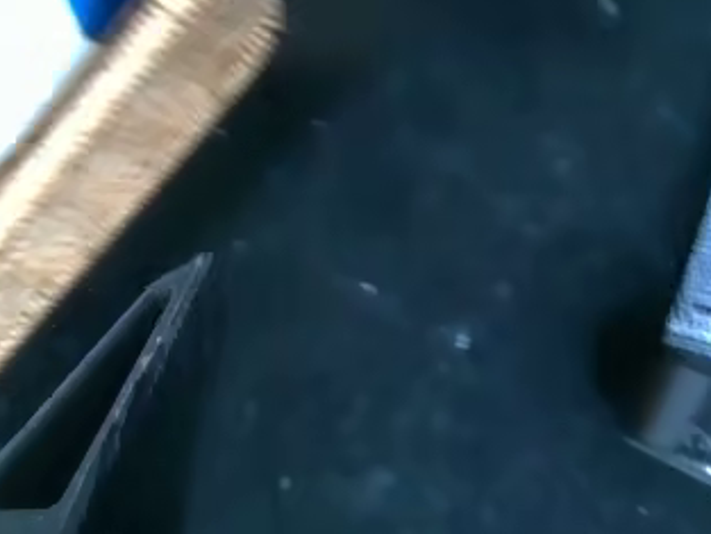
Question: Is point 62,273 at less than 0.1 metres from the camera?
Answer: no

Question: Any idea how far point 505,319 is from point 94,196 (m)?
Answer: roughly 0.133 metres

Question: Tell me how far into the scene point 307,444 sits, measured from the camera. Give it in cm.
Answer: roughly 25.2 centimetres

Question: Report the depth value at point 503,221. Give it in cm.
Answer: roughly 23.4 centimetres

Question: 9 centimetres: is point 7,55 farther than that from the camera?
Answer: yes

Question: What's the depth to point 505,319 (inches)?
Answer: roughly 9.3 inches

